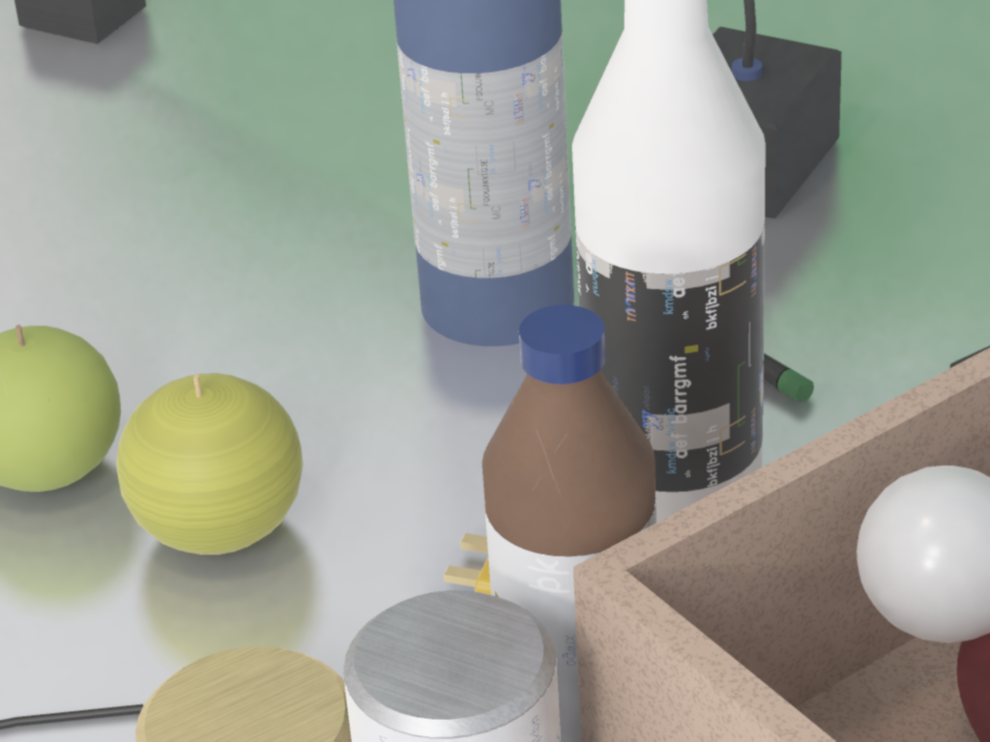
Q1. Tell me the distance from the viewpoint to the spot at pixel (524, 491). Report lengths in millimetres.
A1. 888

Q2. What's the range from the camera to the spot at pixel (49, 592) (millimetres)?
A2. 1073

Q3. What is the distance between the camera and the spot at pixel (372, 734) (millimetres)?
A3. 854

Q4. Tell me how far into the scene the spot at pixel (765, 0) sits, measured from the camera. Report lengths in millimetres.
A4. 1468

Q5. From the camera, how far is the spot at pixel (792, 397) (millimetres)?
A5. 1150

